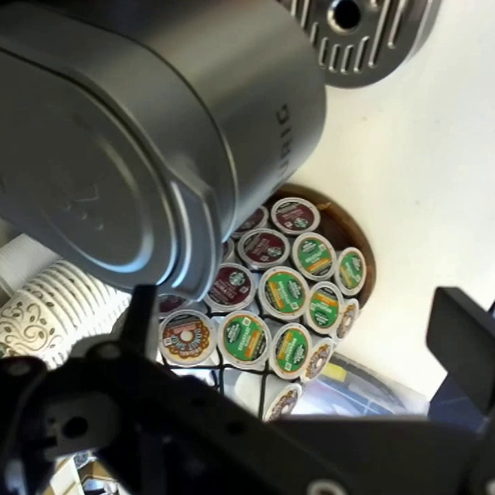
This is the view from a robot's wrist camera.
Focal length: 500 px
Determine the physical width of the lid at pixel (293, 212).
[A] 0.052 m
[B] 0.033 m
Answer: [A]
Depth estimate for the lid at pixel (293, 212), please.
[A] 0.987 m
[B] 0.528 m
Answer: [B]
